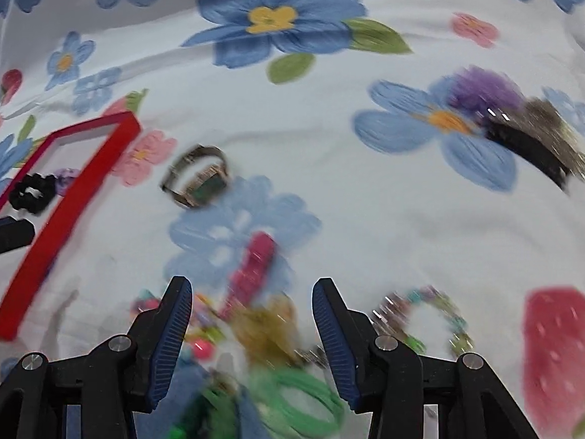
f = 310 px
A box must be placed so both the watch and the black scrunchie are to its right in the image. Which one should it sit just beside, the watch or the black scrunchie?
the black scrunchie
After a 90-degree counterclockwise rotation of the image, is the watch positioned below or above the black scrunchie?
above
